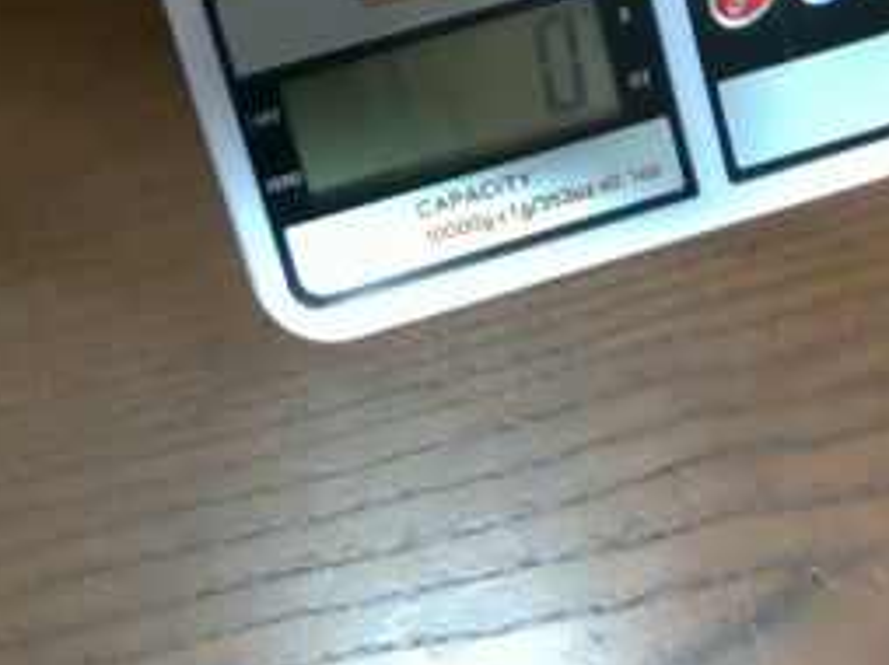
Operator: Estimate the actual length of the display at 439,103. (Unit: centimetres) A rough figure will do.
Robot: About 5 cm.
